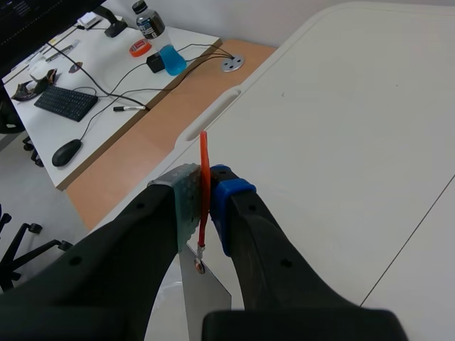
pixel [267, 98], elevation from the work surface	0.0 centimeters
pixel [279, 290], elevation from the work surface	19.2 centimeters
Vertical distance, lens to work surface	25.3 centimeters
